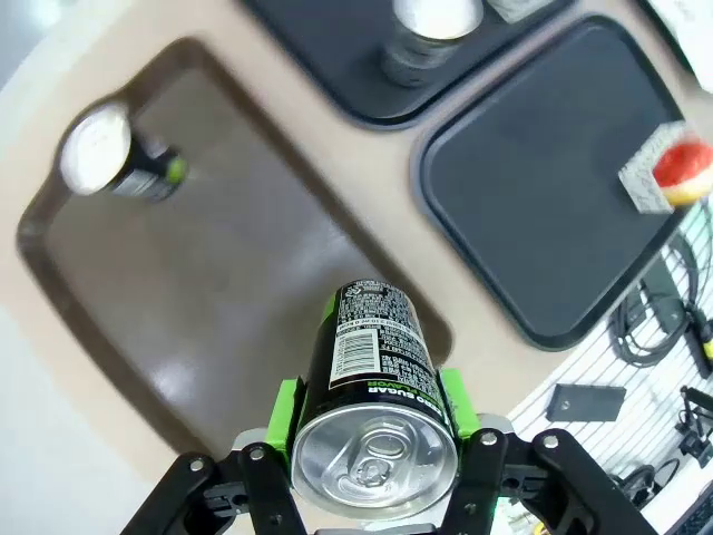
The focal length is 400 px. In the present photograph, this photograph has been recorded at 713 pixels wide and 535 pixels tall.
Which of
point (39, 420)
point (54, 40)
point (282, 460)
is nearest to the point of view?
point (282, 460)

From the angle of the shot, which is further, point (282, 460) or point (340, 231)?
point (340, 231)

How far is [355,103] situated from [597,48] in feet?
0.934

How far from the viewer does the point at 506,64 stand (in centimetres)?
34.2

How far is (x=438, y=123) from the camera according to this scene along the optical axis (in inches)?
13.65

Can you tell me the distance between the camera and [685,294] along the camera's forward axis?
1.784 feet

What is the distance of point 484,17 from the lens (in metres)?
0.333

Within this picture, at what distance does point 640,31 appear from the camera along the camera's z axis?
13.40 inches

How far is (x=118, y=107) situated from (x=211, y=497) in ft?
1.198

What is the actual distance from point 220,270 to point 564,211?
0.337m

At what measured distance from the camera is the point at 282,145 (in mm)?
341

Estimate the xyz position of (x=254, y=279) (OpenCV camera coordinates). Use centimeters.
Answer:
(-9.2, 0.6, 35.6)

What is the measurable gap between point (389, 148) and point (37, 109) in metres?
0.392

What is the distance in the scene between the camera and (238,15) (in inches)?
12.73

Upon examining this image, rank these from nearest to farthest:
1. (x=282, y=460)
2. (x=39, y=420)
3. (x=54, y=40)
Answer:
(x=282, y=460) → (x=54, y=40) → (x=39, y=420)

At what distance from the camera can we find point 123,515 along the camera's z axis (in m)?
0.394

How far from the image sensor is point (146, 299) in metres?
0.353

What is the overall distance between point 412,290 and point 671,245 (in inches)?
20.16

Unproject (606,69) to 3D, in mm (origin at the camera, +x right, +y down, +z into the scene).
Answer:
(276, -224, 345)

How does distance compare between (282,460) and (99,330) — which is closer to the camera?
(282,460)

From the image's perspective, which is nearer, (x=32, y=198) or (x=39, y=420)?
(x=32, y=198)

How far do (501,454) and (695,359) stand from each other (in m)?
0.785

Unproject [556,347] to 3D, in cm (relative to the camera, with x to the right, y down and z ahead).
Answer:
(20.4, 7.6, 37.2)
